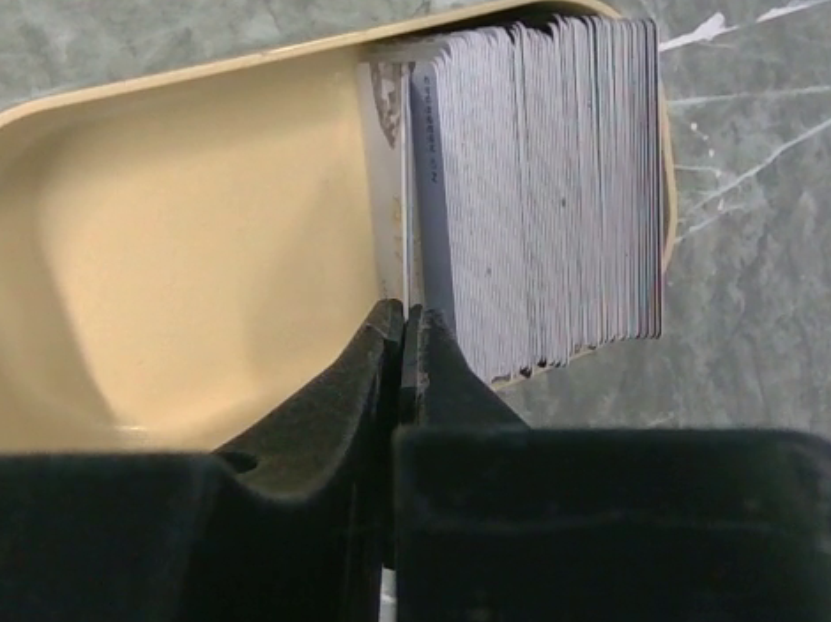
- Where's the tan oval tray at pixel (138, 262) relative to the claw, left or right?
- Left
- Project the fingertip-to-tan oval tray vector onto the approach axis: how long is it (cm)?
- 4.3 centimetres
